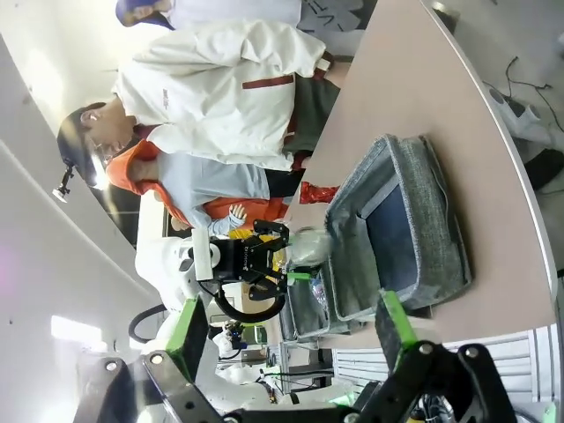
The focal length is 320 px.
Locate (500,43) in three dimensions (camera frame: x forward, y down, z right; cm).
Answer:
(88.3, -66.8, 83.3)

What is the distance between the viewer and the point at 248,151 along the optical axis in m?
1.00

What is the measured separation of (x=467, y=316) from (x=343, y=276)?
287 mm

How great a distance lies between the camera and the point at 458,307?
36.2 cm

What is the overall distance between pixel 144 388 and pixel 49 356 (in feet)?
8.80

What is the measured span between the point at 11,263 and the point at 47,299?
50.8cm

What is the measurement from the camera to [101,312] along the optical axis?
299.6 centimetres

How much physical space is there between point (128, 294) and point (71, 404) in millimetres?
2053

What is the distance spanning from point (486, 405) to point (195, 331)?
0.11m

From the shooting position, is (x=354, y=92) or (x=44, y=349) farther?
(x=44, y=349)

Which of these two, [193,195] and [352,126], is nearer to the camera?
[352,126]

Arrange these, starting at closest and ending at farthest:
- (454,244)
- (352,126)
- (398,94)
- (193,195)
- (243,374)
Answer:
(454,244)
(398,94)
(352,126)
(193,195)
(243,374)

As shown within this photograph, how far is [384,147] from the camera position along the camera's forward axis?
425 millimetres

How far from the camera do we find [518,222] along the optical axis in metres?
0.27

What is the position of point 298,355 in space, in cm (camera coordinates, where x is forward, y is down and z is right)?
(253.5, 116.6, 13.4)

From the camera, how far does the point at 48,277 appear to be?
207.1cm

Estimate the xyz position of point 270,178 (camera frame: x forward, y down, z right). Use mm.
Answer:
(1519, -190, -59)

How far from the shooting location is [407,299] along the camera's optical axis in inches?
14.15

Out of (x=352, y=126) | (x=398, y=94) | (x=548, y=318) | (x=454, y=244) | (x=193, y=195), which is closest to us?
(x=548, y=318)

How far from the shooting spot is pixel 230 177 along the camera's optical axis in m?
1.46

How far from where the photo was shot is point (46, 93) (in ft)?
9.03

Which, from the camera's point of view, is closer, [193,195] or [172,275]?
[172,275]

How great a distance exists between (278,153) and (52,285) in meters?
2.32
